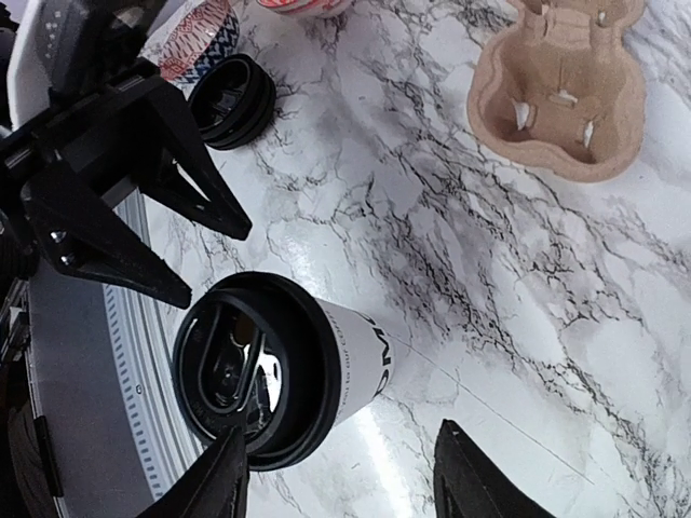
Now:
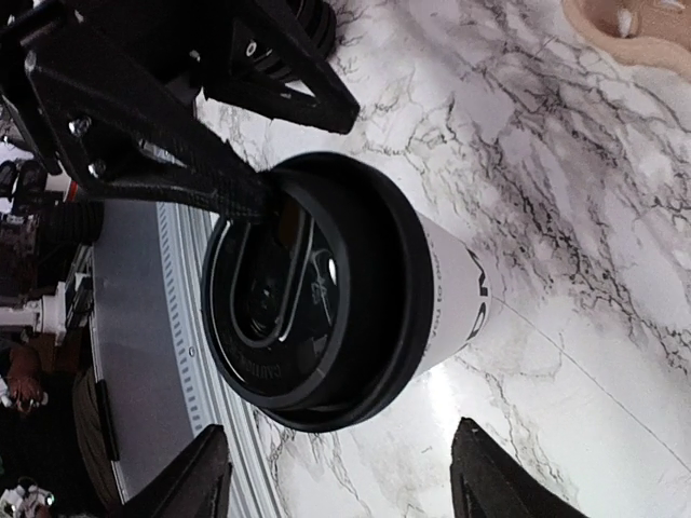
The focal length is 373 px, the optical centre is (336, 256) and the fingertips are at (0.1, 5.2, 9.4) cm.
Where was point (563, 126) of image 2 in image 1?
[461, 206]
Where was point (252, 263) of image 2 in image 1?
[215, 351]
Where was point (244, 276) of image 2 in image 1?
[209, 361]
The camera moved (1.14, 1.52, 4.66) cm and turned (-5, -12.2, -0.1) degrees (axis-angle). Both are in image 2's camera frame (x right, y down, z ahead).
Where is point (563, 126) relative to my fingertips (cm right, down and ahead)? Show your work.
Match in image 1: (461, 206)
Lens distortion: too large to triangulate
Depth by eye ≈ 16.0 cm
Right of the camera ≈ 11.7 cm
Down from the camera ≈ -6.7 cm
Offset = (right, down, depth) - fingertips = (11.7, -6.7, 16.0) - (0.1, 5.2, 9.4) = (11.6, -11.9, 6.6) cm
Is that point where the fingertips would close? no
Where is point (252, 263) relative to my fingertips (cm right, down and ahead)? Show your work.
Match in image 1: (215, 351)
Lens distortion: too large to triangulate
Depth by eye ≈ 11.2 cm
Right of the camera = (x - centre x) * depth / focal length = (252 - 336) * 11.2 / 373 = -2.5 cm
Down from the camera = (y - centre y) * depth / focal length = (263 - 256) * 11.2 / 373 = 0.2 cm
Offset = (right, down, depth) - fingertips = (-2.5, 0.2, 11.2) - (0.1, 5.2, 9.4) = (-2.6, -5.0, 1.8) cm
Is that point where the fingertips would close? no
